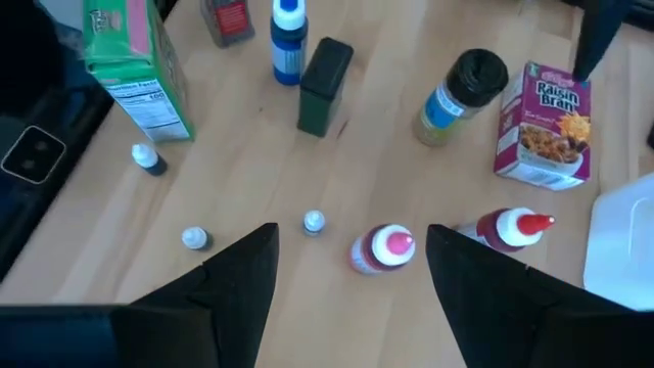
Compute the real length of the small raisin-bran box at 544,137.
[a] 0.02 m [b] 0.07 m [c] 0.13 m [d] 0.03 m
[c]
distance from the small raisin-bran box at 544,137 to the small red-capped bottle at 509,229?
[a] 0.26 m [b] 0.48 m [c] 0.14 m [d] 0.08 m
[c]
